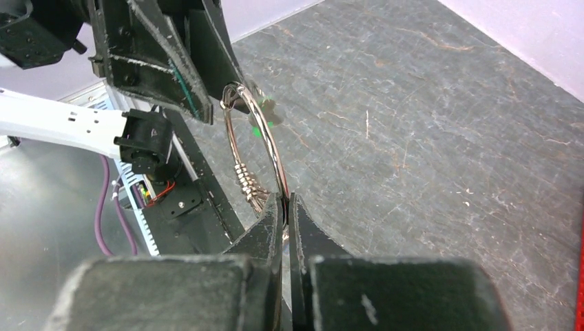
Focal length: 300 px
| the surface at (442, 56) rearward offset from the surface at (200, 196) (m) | 0.130 |
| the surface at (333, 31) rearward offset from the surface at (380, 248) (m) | 0.240 |
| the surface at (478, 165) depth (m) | 0.546 |
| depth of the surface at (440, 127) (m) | 0.587 |
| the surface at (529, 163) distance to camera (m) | 0.542 |
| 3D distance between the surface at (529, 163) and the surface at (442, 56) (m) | 0.291 |
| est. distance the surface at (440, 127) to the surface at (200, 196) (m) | 0.482 |
